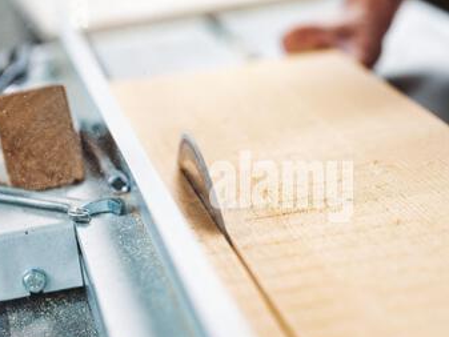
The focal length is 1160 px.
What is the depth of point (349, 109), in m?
0.93
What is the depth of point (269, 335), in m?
0.65
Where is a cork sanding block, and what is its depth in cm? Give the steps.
Location: (39, 139)
Opposite edges: (21, 92), (56, 187)
Apparent size = sqrt((56 - 21)^2 + (187 - 92)^2) = 101 px
Physical size: about 7.0 cm
Distance from the camera = focal length * physical size / apparent size = 1160 * 7.0 / 101 = 80.4 cm
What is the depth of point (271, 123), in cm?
90.5
